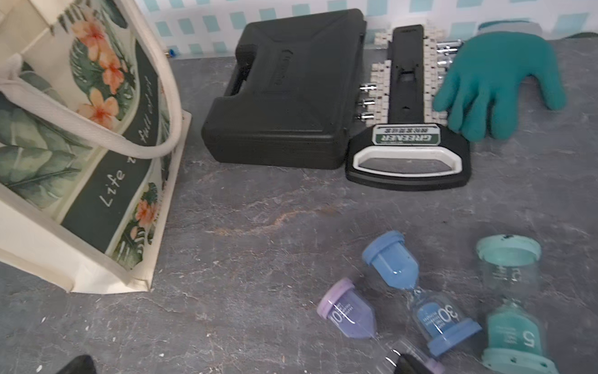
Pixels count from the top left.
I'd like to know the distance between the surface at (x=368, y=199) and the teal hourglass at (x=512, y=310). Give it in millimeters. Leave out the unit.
161
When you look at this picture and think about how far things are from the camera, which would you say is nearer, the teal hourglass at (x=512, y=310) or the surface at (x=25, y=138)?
surface at (x=25, y=138)
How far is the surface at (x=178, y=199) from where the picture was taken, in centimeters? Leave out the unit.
42.6
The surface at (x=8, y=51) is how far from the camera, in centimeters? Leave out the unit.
31.6
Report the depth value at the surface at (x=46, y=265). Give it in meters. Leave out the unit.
0.303
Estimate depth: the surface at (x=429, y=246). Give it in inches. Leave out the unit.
13.4
